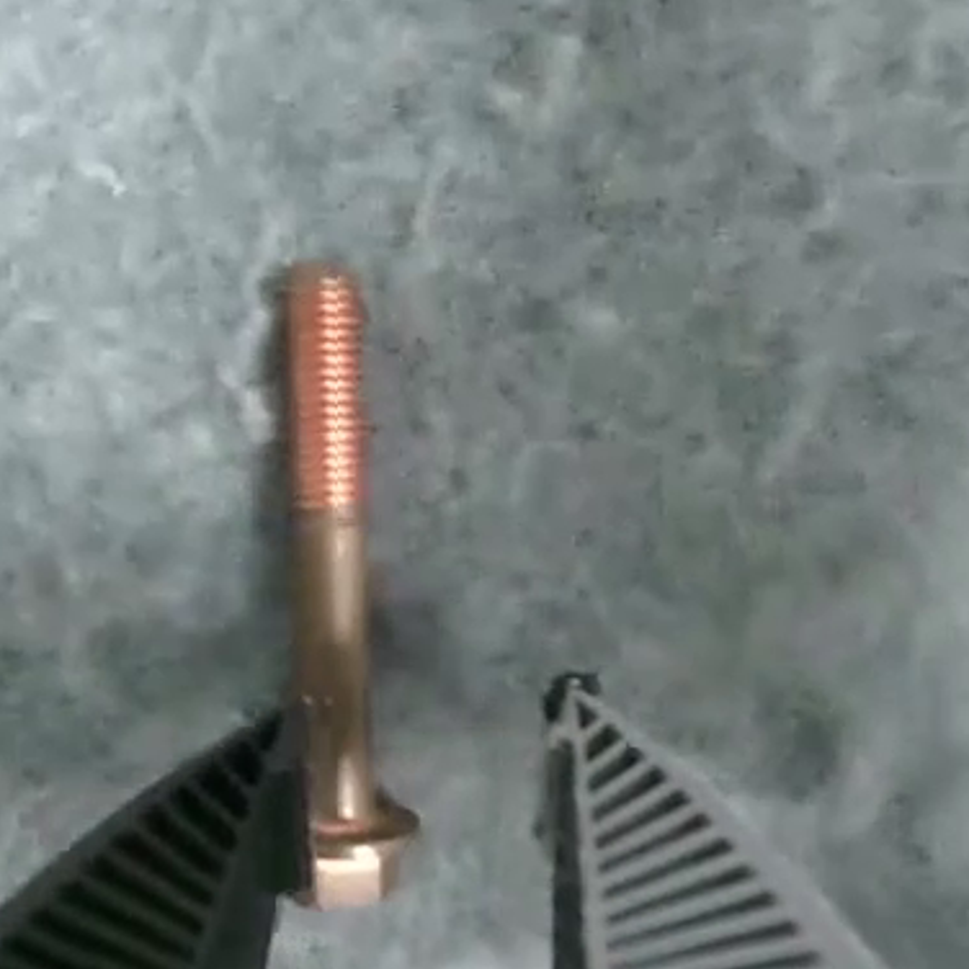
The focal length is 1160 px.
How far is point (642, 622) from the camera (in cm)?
14.3
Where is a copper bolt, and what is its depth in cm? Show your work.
Position in the image: (359, 825)
Edges: (330, 270), (363, 903)
Size in the image = √((363 - 330)² + (903 - 270)²) = 634 px
Actual size ≈ 7.2 cm
Depth = focal length × actual size / size in the image = 1160 × 7.2 / 634 = 13.2 cm
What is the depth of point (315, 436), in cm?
13.4
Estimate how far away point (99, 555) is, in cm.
14.2
